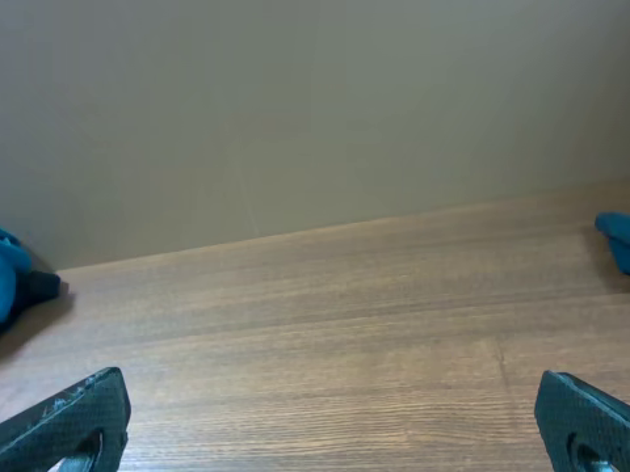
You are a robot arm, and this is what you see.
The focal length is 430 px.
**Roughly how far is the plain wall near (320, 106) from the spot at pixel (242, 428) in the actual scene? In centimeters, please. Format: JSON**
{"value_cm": 39.0}

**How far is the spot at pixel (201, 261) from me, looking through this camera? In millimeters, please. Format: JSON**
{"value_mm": 637}

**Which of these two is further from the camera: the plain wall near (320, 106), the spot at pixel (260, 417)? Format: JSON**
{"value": "plain wall near (320, 106)"}

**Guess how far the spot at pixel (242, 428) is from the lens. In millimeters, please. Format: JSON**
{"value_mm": 336}

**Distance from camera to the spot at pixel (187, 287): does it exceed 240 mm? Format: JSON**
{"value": true}

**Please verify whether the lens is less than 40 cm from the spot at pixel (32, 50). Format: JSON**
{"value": false}

